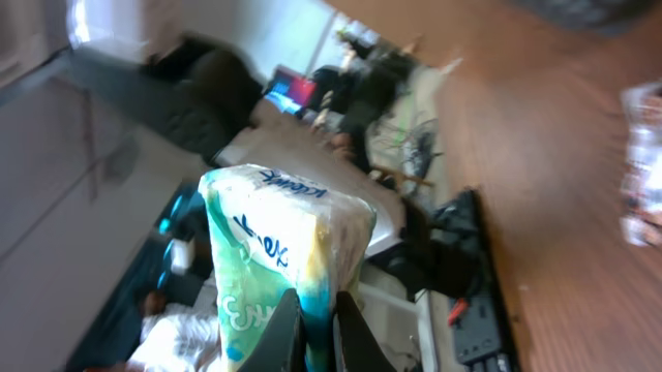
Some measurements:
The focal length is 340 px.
range to the spot at [22, 224]	9.0 feet
the spot at [46, 194] depth	9.5 feet
the spot at [617, 191] depth (from camera)	1.0 feet
deeper object, the spot at [86, 120] vs the spot at [222, 276]	The spot at [86, 120]
